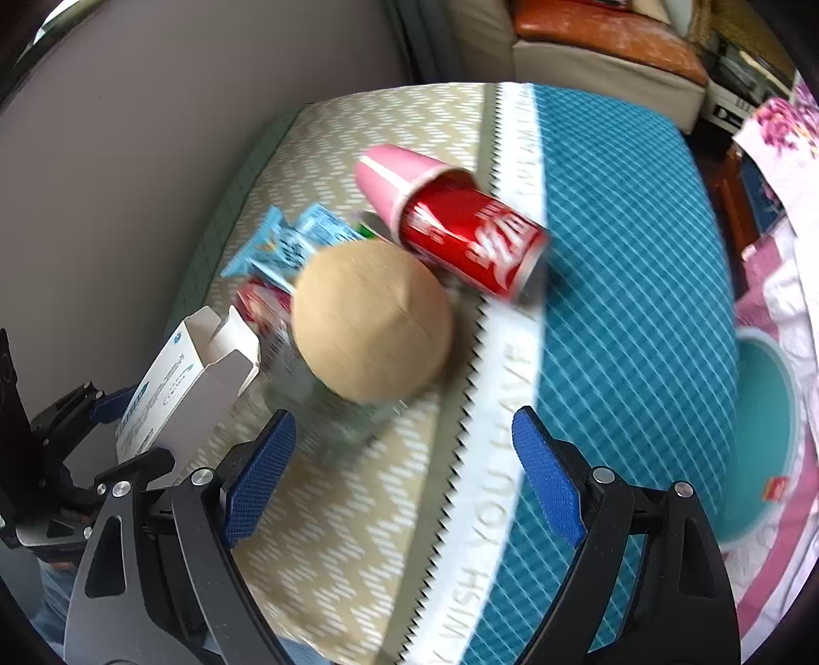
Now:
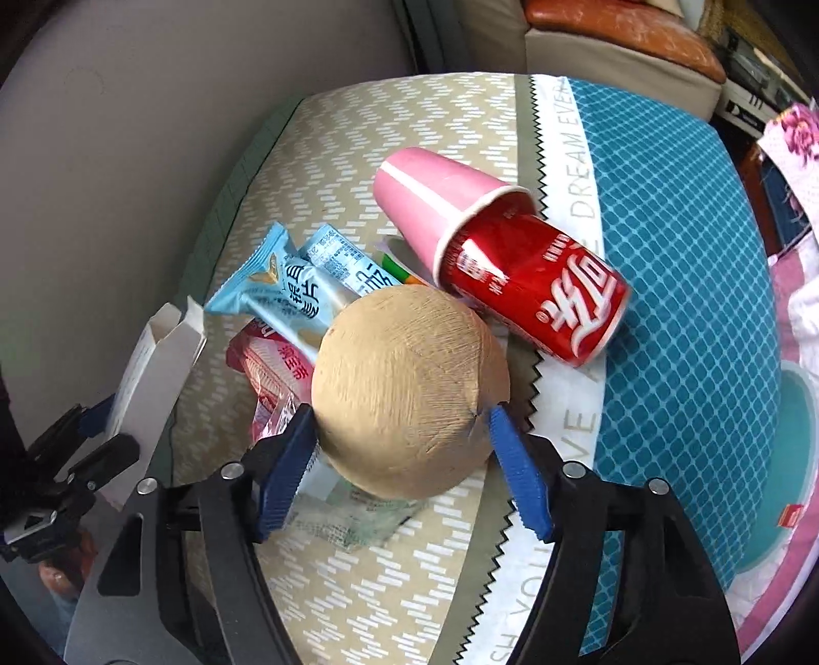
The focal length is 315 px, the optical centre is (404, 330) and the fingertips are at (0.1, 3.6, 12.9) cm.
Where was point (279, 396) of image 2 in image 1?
[272, 322]
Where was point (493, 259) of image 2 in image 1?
[435, 218]
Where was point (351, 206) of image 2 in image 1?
[340, 194]
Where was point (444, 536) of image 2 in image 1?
[405, 458]
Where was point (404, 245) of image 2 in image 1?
[375, 217]
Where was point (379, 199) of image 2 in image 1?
[359, 185]
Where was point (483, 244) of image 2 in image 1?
[428, 208]
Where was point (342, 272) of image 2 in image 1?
[325, 237]
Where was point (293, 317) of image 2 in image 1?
[285, 271]
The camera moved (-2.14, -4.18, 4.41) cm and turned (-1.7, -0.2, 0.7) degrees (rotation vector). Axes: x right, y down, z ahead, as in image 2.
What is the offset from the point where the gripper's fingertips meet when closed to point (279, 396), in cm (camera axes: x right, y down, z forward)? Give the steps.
Same point in image 1: (272, 322)
Lens distortion: small
Without the rotation = (272, 322) rotated by (1.7, 0.2, -0.7) degrees = (273, 314)
Disparity in y = 314 - 396 = -82 px
Pixels from centre = 314 - 330 = -16 px
Depth = (focal length * move down - pixels from centre * move ahead) / disparity = (315 * (-4.18) - (-16) * 4.41) / (-82) = (-1316.7 - (-70.56)) / (-82) = -1246.14 / (-82) = 15.2 cm
Right of the camera ≈ -6.5 cm
Down from the camera ≈ 3.4 cm
Offset = (right, down, depth) - fingertips = (-6.5, 3.4, 15.2) - (0.1, 3.6, 12.9) = (-6.6, -0.2, 2.3) cm
Is that point where the fingertips would close? no
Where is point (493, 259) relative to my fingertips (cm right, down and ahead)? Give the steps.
Same point in image 1: (435, 218)
Lens distortion: small
Without the rotation = (435, 218) rotated by (1.7, 0.2, -0.7) degrees = (435, 207)
Disparity in x = 435 - 493 = -58 px
Pixels from centre = 435 - 404 = 31 px
Depth = (focal length * move right - pixels from centre * move ahead) / disparity = (315 * (-2.14) - 31 * 4.41) / (-58) = (-674.1 - 136.71) / (-58) = -810.81 / (-58) = 14.0 cm
Right of the camera ≈ 4.1 cm
Down from the camera ≈ -3.3 cm
Offset = (right, down, depth) - fingertips = (4.1, -3.3, 14.0) - (0.1, 3.6, 12.9) = (4.0, -6.9, 1.1) cm
Is that point where the fingertips would close? no
